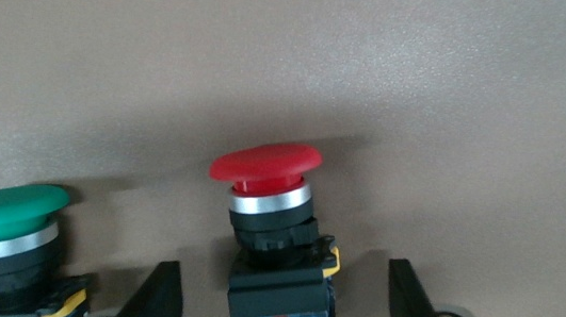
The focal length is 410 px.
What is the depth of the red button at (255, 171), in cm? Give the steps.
True size ~ 3.7 cm
Edge pixels: (219, 179), (321, 159)
Size in pixels = sqrt((321 - 219)**2 + (179 - 159)**2) = 104 px
Distance from the camera = focal length * true size / size in pixels = 410 * 3.7 / 104 = 14.6 cm
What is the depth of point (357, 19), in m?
0.17
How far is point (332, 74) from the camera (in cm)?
16.7
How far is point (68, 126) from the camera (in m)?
0.17
